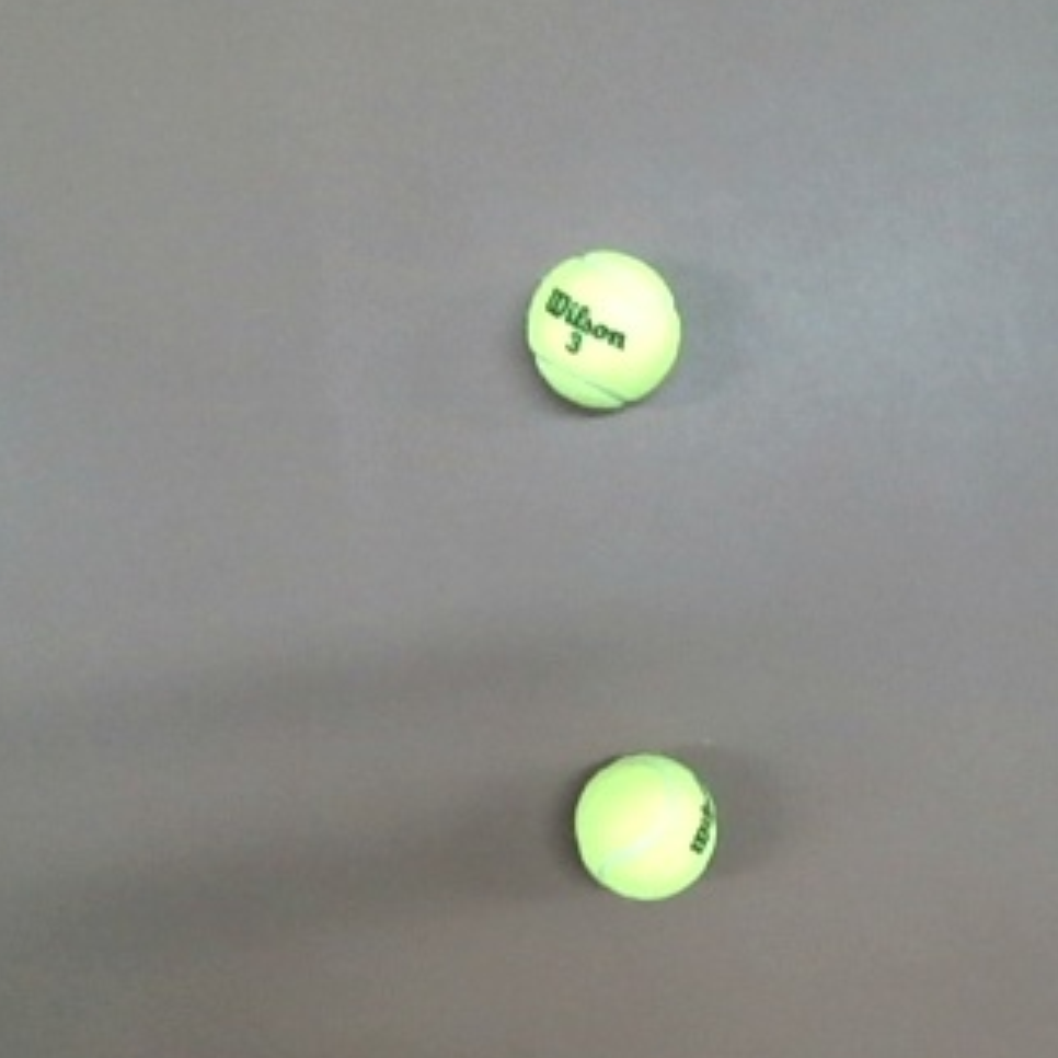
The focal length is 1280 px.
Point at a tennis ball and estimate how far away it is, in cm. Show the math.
Position in the image: (599, 323)
Edges: (574, 256), (632, 400)
Apparent span = sqrt((632 - 574)^2 + (400 - 256)^2) = 155 px
True span: about 6.7 cm
Depth = focal length * true span / apparent span = 1280 * 6.7 / 155 = 55.3 cm
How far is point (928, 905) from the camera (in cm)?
64.8
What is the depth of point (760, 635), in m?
0.63
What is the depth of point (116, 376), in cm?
61.3
